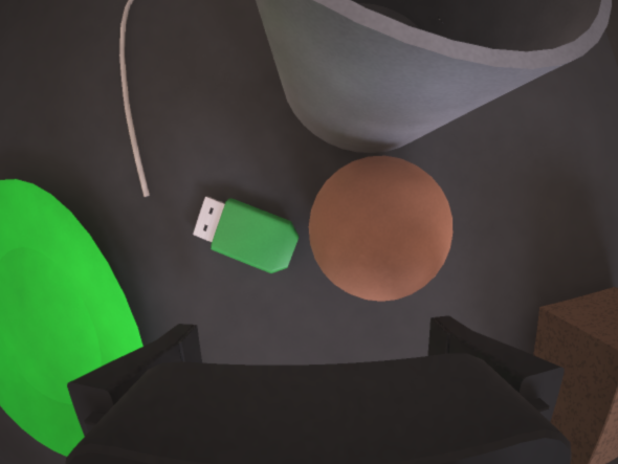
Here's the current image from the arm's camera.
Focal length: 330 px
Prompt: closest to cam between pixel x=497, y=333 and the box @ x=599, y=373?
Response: box @ x=599, y=373

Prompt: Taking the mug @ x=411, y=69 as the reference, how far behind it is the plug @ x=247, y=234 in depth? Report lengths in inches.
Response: 4.0

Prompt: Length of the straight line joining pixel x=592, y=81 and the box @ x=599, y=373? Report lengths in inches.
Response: 6.9

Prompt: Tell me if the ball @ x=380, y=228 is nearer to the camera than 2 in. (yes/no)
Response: no

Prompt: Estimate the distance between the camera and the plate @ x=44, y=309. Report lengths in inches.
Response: 6.4

